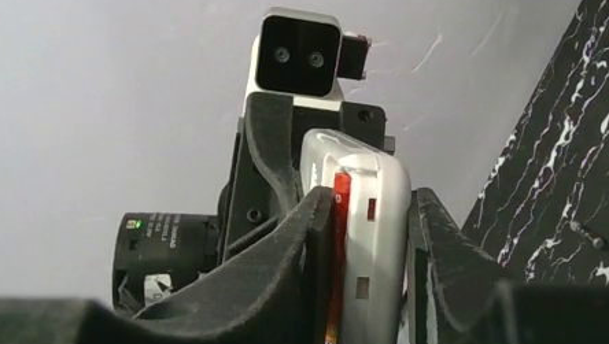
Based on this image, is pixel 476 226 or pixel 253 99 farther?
pixel 476 226

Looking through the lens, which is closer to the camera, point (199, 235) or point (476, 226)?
point (199, 235)

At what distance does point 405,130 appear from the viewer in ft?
2.402

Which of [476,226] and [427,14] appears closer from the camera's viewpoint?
[427,14]

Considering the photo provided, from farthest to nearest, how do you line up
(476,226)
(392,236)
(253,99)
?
(476,226) → (253,99) → (392,236)

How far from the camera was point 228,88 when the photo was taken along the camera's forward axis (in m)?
0.682

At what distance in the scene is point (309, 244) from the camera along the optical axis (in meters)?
0.109

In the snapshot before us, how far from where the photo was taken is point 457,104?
73.1cm

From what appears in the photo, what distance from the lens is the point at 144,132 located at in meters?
0.687

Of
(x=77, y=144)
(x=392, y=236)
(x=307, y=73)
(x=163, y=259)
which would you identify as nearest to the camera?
(x=392, y=236)

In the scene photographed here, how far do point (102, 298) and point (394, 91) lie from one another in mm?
419

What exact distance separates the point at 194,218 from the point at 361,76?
0.126 m

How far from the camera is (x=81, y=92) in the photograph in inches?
26.08

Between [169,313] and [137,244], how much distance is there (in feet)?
0.883

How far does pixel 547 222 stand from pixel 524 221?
39mm

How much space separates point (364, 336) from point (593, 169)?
1.746 ft

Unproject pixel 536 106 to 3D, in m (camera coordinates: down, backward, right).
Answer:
(-0.081, -0.701, 0.288)

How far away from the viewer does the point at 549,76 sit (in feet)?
2.286

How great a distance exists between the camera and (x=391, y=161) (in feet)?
0.414

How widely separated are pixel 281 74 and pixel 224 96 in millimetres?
381

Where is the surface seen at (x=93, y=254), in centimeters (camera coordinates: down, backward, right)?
(9.1, -72.7, -23.4)

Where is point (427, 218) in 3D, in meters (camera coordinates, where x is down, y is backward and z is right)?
(0.009, -0.115, 0.024)

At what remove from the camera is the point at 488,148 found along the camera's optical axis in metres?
0.758
